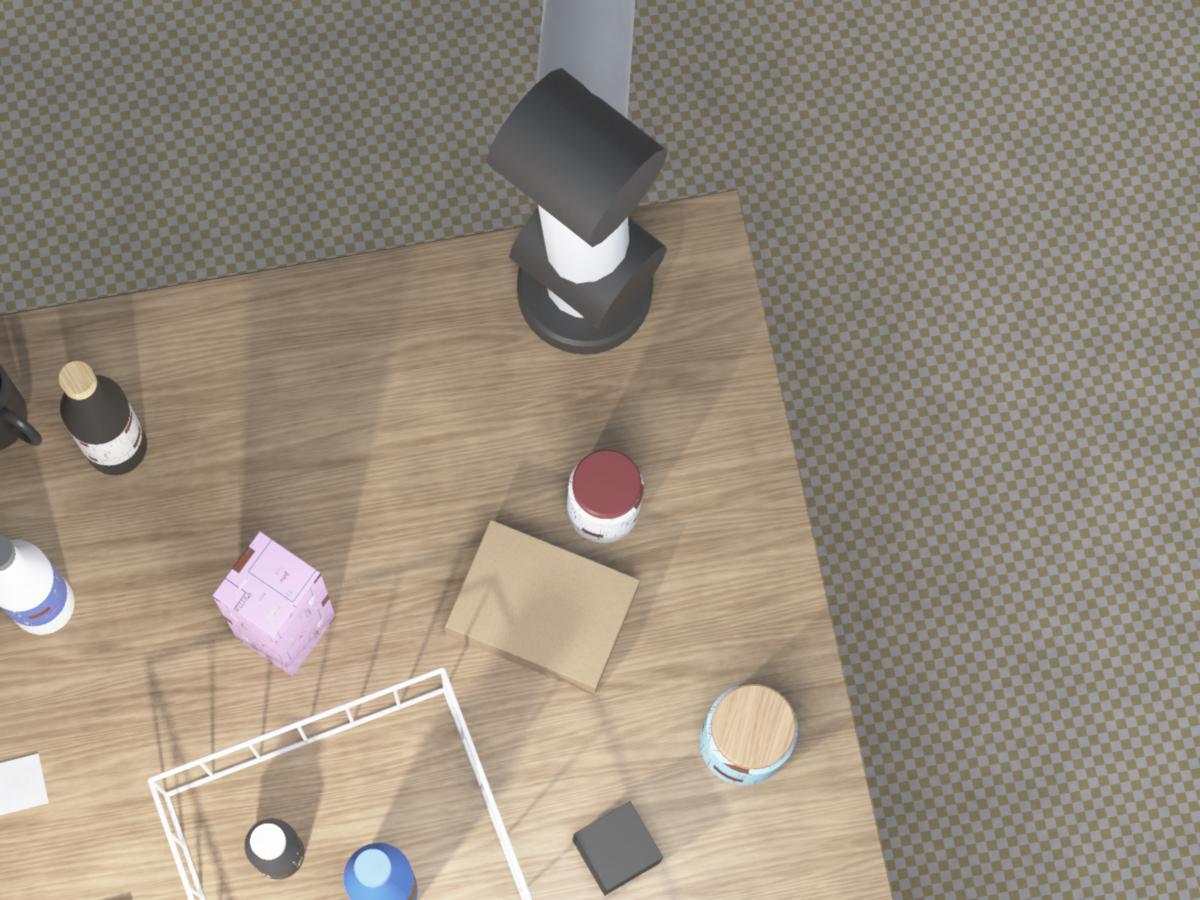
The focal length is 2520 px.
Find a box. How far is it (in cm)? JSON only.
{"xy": [542, 607], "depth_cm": 234.7}
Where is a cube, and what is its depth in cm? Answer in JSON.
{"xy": [617, 848], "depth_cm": 227.9}
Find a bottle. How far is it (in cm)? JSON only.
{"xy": [379, 874], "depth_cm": 209.6}
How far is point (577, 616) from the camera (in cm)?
234.6
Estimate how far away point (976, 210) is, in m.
3.355
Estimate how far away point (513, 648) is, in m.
2.336
